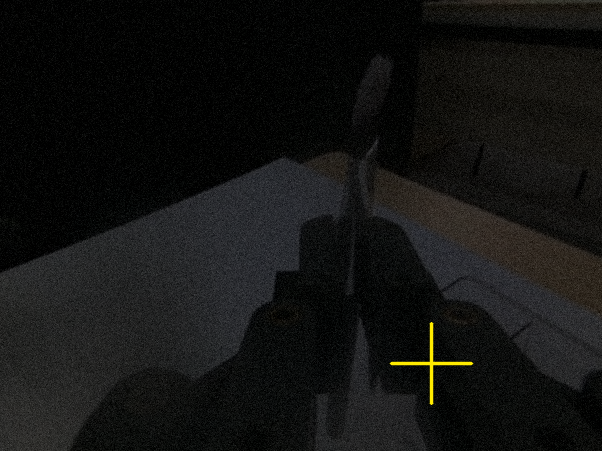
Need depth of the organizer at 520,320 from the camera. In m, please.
About 0.215 m from the camera.
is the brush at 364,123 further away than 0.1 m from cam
No.
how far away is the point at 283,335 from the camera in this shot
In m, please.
0.059 m or so.
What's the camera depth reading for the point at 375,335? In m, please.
Depth: 0.081 m.
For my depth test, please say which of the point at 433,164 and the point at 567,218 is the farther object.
The point at 433,164.
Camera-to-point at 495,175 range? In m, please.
About 1.851 m.
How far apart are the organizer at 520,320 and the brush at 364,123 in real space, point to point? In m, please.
Around 0.181 m.
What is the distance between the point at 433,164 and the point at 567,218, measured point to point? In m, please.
The distance is about 0.683 m.
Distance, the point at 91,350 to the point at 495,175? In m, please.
My estimate is 1.869 m.
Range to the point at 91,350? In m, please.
Approximately 0.368 m.
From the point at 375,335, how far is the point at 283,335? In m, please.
Roughly 0.029 m in a straight line.
